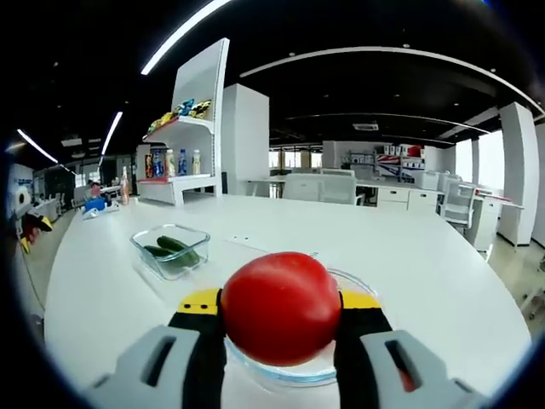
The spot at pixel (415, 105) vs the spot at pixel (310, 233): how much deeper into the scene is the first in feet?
8

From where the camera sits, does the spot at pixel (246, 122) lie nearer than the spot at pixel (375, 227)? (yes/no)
No

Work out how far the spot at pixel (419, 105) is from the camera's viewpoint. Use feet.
9

